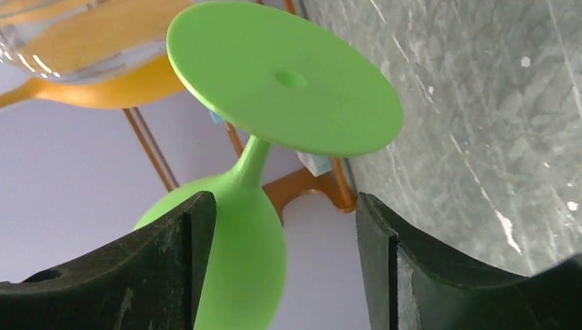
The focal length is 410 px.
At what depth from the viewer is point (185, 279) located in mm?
112

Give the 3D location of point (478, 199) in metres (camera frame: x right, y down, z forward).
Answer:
(0.162, 0.030, 0.344)

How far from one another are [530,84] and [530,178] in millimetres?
70

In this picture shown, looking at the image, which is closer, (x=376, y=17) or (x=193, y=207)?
(x=193, y=207)

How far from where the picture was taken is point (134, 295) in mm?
79

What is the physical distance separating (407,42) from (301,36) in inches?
9.09

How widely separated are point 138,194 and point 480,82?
730mm

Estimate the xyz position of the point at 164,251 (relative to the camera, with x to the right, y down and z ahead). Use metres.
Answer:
(-0.030, 0.020, 0.097)

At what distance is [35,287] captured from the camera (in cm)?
6.2

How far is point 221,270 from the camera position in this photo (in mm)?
157

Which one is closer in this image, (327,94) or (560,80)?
(327,94)

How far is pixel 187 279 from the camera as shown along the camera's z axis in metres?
0.113

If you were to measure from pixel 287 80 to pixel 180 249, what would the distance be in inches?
2.31

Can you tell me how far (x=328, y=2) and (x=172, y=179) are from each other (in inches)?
15.83

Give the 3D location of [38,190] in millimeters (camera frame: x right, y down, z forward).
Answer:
(-516, 51, 840)

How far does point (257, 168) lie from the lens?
15.2cm

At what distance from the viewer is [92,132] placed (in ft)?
2.849

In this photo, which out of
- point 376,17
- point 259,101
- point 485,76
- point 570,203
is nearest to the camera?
point 259,101

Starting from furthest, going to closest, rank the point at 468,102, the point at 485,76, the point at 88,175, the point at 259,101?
the point at 88,175 > the point at 468,102 > the point at 485,76 > the point at 259,101

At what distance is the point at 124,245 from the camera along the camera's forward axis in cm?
9.5

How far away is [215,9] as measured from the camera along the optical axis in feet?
0.434

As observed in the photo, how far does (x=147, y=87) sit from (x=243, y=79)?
0.676 ft
